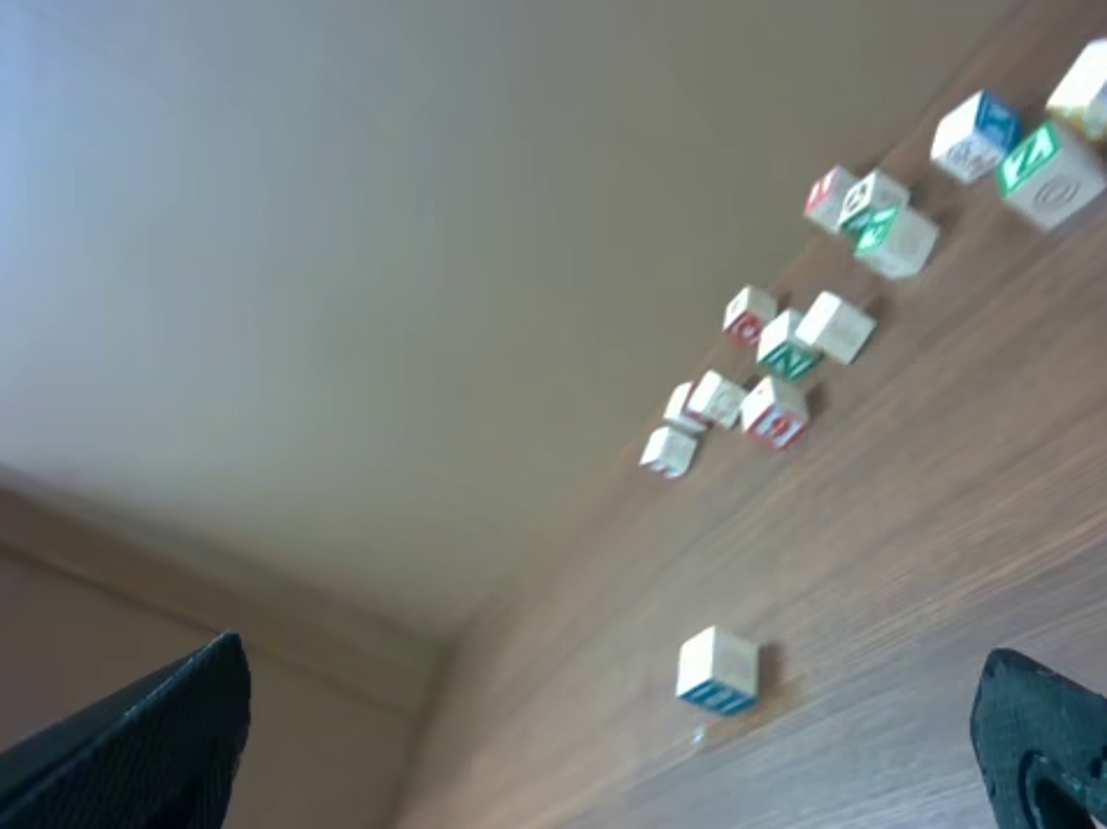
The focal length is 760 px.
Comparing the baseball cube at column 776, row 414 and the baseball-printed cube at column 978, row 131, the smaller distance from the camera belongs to the baseball-printed cube.
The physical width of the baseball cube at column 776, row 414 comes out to 4.1 centimetres.
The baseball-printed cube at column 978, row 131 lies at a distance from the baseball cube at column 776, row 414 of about 19.2 centimetres.
